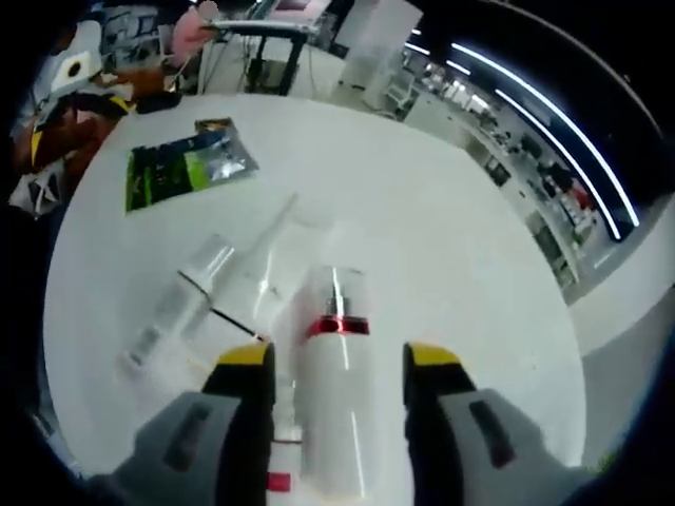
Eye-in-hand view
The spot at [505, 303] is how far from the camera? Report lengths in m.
0.281 metres
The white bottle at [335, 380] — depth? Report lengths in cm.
11.2 centimetres
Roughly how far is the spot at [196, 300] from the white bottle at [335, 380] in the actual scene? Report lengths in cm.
9.4 centimetres
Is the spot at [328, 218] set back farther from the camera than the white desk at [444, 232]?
No
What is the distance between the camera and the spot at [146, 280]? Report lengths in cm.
12.6 centimetres
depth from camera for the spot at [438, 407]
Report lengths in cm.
5.4 centimetres
